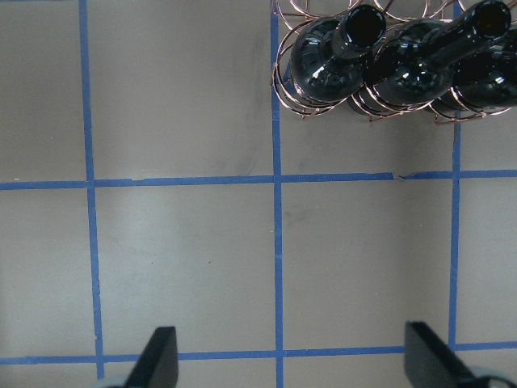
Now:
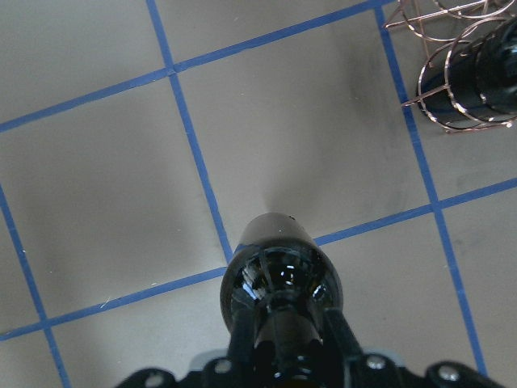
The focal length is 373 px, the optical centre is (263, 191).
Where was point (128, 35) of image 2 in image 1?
out of view
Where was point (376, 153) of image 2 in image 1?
[240, 120]
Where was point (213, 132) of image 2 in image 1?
[104, 60]
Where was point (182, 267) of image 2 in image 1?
[46, 171]
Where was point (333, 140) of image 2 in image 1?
[206, 97]
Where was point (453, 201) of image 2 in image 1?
[292, 179]
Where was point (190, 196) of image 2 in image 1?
[69, 110]
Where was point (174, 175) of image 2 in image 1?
[59, 88]
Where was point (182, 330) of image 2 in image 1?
[32, 226]
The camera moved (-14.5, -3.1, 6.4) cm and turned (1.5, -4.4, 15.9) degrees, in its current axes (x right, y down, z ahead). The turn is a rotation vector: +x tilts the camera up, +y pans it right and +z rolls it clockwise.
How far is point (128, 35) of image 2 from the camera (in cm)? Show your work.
In image 1: out of view, so can't triangulate
Depth by eye ≈ 42.8 cm
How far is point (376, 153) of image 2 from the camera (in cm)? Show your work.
In image 1: (240, 120)
Lens distortion: small
With the camera's turn undone = (240, 120) rotated by (-1.5, 4.4, -15.9) degrees = (251, 135)
Disparity in x = 251 − 376 = -125 px
Pixels from centre = 251 − 263 = -12 px
Depth = (focal length × move right − pixels from centre × move ahead) / disparity = (373 × (-14.5) − (-12) × 6.4) / (-125) = (-5408.5 − (-76.8)) / (-125) = -5331.7 / (-125) = 42.7 cm
